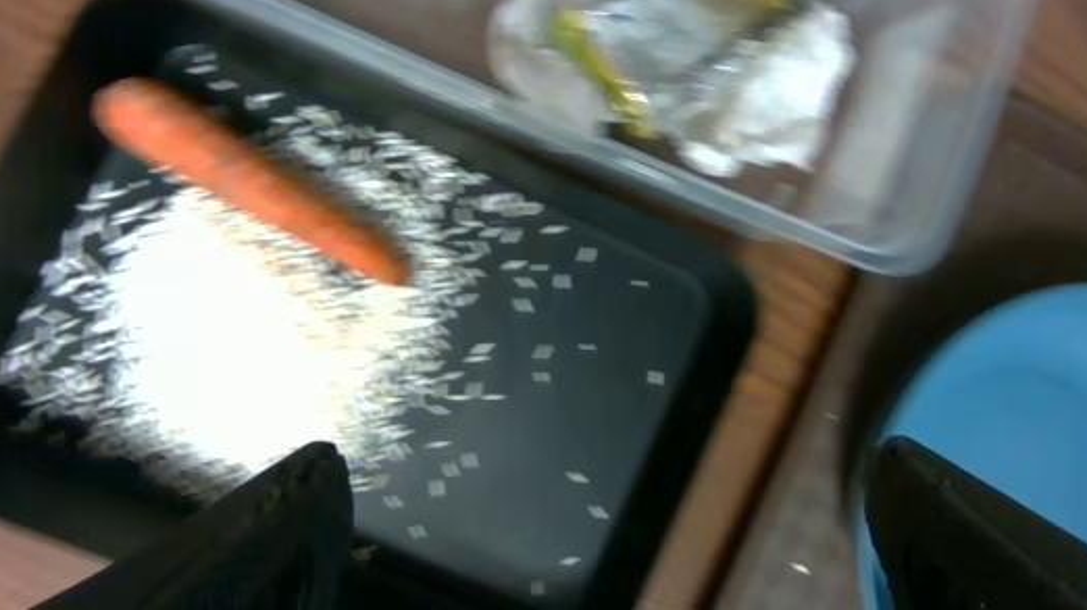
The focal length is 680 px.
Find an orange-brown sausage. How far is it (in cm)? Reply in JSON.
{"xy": [146, 117], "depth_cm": 24.6}
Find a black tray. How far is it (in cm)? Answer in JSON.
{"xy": [673, 329], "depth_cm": 29.8}
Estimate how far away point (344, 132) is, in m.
0.280
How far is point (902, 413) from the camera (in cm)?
30.0
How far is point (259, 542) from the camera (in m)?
0.071
